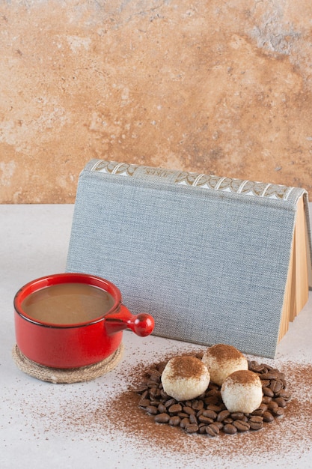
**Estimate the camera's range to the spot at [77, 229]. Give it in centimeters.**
I'd estimate 107.2cm.

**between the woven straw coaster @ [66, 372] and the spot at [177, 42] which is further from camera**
The spot at [177, 42].

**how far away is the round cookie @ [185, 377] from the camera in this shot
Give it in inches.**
Approximately 35.9in.

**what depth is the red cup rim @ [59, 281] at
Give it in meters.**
It's about 1.008m away.

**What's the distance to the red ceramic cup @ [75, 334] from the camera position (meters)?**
Estimated at 0.943m.

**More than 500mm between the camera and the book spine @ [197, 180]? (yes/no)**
yes

